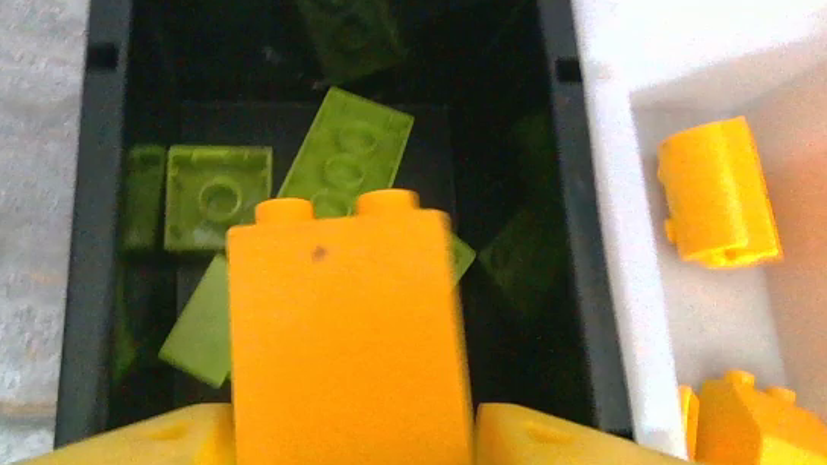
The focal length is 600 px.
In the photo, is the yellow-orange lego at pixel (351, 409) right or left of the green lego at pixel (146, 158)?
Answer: right
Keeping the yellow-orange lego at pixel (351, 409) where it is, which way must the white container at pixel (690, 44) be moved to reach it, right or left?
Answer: left
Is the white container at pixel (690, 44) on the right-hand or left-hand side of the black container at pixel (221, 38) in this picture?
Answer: right
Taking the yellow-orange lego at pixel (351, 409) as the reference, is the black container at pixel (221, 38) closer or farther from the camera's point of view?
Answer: farther
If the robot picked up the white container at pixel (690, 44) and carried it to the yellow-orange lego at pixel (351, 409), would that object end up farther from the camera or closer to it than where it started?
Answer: closer
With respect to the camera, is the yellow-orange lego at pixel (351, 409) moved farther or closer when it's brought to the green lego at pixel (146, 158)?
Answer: farther
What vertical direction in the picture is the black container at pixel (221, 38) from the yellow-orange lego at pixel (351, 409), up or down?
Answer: up
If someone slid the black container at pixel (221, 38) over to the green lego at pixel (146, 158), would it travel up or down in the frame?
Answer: down
